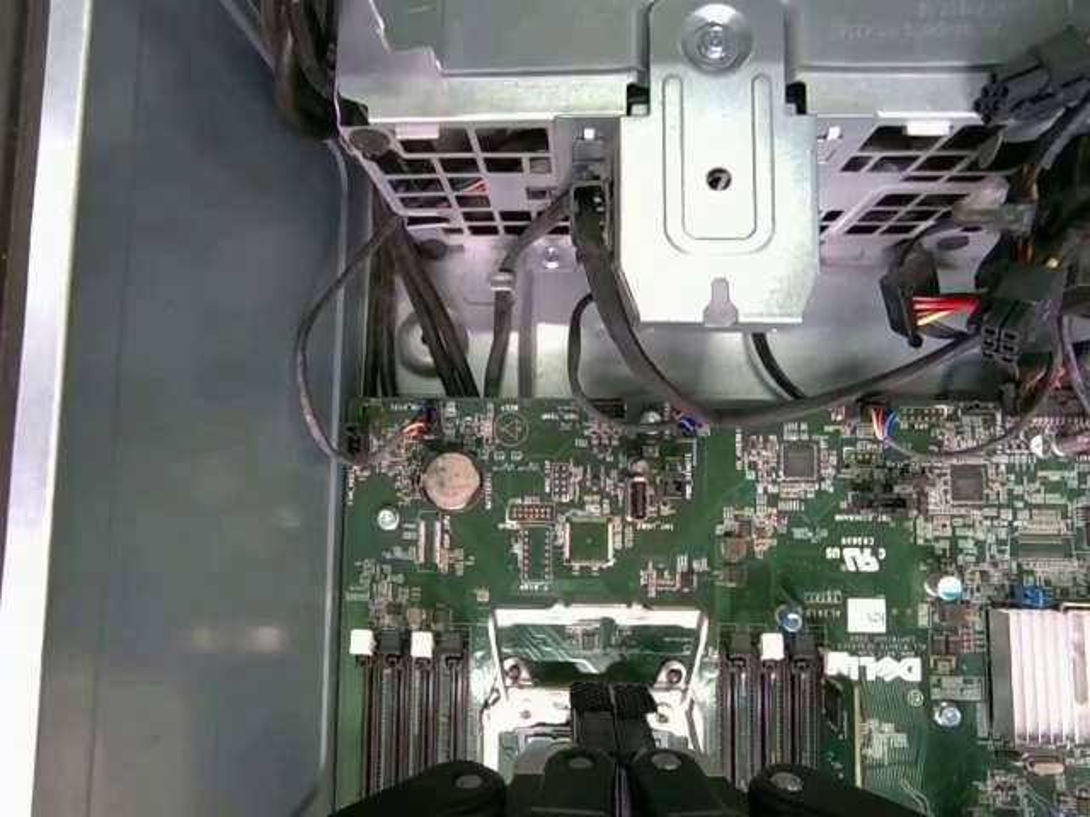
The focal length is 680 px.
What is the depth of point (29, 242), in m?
0.100
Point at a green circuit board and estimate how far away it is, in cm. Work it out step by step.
Position in the image: (687, 540)
Edges: (341, 600), (986, 613)
Apparent size = √((986 − 341)² + (613 − 600)²) = 645 px
Actual size ≈ 22.5 cm
Distance from the camera = focal length × actual size ÷ apparent size = 680 × 22.5 ÷ 645 = 23.7 cm
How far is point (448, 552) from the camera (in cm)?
24.0
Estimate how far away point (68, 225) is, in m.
0.102
